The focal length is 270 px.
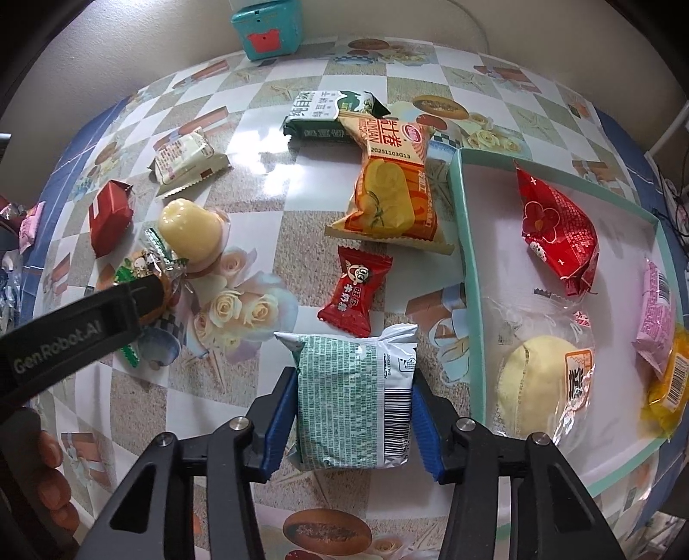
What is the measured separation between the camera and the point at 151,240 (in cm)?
14.9

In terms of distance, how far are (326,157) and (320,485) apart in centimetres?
21.2

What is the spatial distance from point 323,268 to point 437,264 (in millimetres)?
67

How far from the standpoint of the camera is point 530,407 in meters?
0.091

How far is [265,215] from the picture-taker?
160 millimetres

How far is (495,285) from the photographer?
0.141m

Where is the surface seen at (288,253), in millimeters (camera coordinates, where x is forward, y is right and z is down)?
(153, -36, -30)

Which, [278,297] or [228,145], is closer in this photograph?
[278,297]

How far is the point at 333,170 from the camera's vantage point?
16.6 centimetres

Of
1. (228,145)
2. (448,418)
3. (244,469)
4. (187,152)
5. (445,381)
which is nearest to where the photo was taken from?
(244,469)

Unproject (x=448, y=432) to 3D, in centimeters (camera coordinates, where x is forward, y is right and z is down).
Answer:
(7.4, 3.2, 4.1)

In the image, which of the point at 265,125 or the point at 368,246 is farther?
the point at 265,125

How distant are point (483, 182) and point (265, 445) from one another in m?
0.189

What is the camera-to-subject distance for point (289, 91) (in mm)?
195

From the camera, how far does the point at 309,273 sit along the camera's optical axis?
0.490 ft

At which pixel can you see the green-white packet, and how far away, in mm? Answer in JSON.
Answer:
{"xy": [353, 396], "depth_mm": 106}

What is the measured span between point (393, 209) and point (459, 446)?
107 millimetres

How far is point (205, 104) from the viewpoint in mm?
202

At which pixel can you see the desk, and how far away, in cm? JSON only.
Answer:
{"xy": [267, 207], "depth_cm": 16.1}
